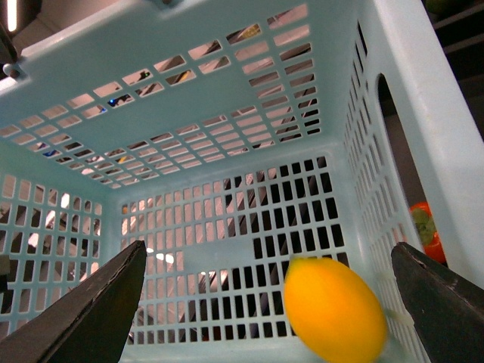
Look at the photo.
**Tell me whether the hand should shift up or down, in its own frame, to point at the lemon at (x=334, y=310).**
Down.

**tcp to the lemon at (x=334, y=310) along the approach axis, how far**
Approximately 5.7 centimetres.

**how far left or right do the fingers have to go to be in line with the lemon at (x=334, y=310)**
Right by 5.4 centimetres.

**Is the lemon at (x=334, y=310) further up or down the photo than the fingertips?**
Down.

